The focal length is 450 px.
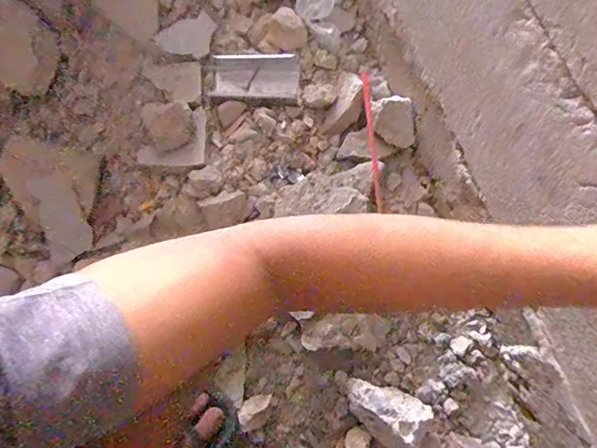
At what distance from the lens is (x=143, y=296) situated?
0.773ft

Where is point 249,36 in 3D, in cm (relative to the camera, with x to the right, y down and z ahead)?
(-8.5, -32.2, 77.4)

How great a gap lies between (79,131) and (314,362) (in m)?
0.537

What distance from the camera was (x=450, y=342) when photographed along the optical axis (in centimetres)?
65.3

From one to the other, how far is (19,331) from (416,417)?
0.513 meters

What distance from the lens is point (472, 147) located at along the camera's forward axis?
1.770 feet

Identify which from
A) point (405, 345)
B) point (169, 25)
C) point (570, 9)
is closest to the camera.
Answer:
point (570, 9)

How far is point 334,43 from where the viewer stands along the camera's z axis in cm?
75.6

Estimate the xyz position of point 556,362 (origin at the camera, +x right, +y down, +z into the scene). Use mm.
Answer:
(282, 152, 493)

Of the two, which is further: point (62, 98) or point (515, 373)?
point (62, 98)

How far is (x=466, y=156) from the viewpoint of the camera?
0.557 metres

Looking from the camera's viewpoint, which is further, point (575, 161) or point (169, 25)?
point (169, 25)

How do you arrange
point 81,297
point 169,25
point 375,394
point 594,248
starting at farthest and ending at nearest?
point 169,25 > point 375,394 > point 594,248 > point 81,297

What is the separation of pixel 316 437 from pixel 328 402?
0.158 feet

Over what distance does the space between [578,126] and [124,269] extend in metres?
0.365

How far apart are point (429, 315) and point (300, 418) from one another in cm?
23.6

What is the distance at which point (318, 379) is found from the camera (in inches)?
25.26

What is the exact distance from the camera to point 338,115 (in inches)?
28.48

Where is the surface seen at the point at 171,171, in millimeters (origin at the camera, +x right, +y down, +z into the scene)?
(-199, -82, 705)

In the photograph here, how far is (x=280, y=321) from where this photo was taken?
0.639 metres

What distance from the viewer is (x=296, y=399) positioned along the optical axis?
634 millimetres

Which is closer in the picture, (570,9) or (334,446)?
(570,9)

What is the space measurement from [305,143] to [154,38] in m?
0.304
